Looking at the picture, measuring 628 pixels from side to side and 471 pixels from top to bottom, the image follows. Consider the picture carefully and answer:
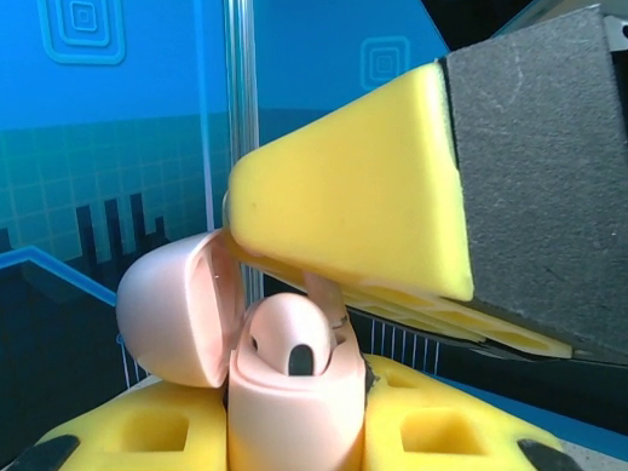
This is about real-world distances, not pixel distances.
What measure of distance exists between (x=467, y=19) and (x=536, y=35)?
0.226ft

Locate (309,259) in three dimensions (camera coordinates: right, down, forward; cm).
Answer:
(-0.1, 0.4, 7.2)

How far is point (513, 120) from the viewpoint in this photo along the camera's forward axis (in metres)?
0.069

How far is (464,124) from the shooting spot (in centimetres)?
6.7

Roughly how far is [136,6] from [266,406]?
69.5 cm

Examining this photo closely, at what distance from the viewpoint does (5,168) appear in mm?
517

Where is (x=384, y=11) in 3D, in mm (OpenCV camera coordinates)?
(100, -319, 660)

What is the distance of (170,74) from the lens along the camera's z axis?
69.3 cm

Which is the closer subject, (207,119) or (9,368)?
(9,368)

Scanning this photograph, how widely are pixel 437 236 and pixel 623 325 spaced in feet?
0.098

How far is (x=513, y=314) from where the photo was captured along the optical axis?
6.5 cm

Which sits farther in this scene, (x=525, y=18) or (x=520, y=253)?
(x=525, y=18)

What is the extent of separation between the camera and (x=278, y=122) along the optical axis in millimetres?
804

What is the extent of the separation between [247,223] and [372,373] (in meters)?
0.033

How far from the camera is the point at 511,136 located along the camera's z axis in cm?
6.8

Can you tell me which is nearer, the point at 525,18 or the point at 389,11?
the point at 525,18

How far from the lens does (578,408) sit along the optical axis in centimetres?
67.1

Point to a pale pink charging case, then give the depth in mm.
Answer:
[292,457], 65 mm
